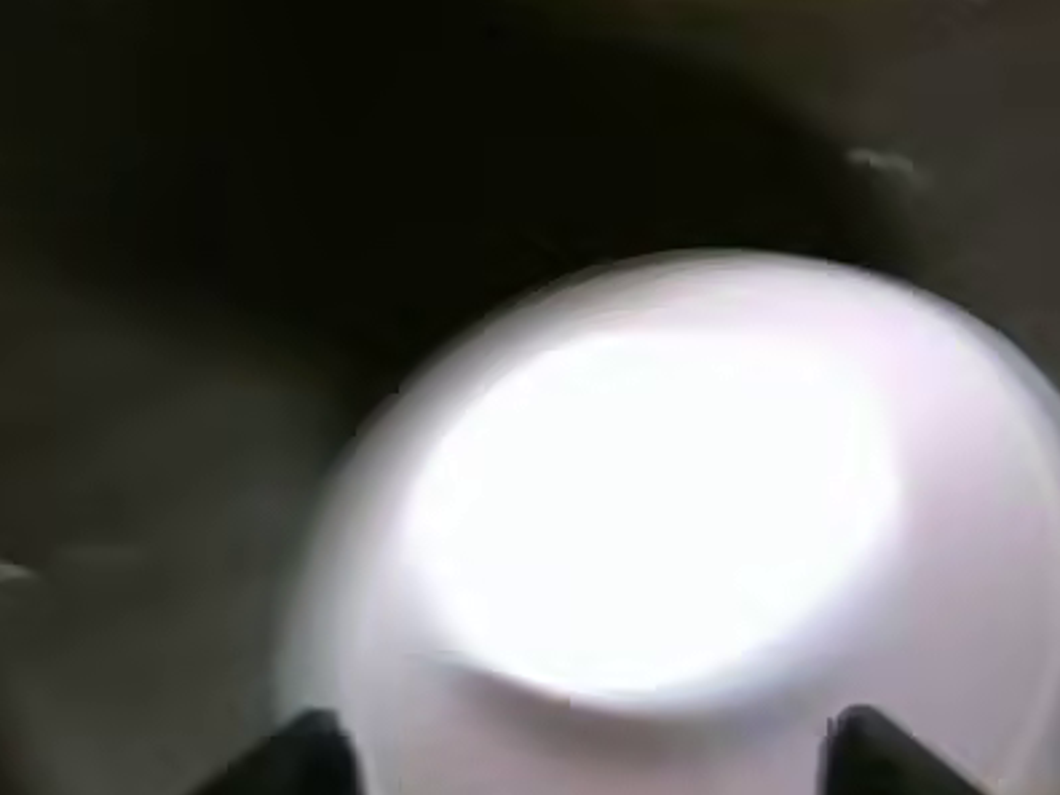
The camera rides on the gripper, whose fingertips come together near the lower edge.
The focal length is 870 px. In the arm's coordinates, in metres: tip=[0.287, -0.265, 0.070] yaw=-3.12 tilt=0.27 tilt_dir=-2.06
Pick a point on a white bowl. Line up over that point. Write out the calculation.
White bowl: at (649, 501)
Going straight down, the gripper lands at: (524, 549)
Offset right in the image: about 0.022 m
Offset up in the image: about 0.009 m
Image right, in the arm's axes = (cos(yaw), sin(yaw)) = (cos(-3.12), sin(-3.12)) = (-1.000, -0.022)
Image up, in the arm's axes = (-sin(yaw), cos(yaw)) = (0.022, -1.000)
Move = offset right * image right + offset up * image up = 0.022 * (-1.000, -0.022) + 0.009 * (0.022, -1.000) = (-0.022, -0.009) m
New position = tip + move = (0.287, -0.265) + (-0.022, -0.009) = (0.265, -0.274) m
Length of the move = sqrt((-0.022)^2 + (-0.009)^2) = 0.024 m
Lined up before the move (within 0.02 m)? 0.024 >= 0.02, so no
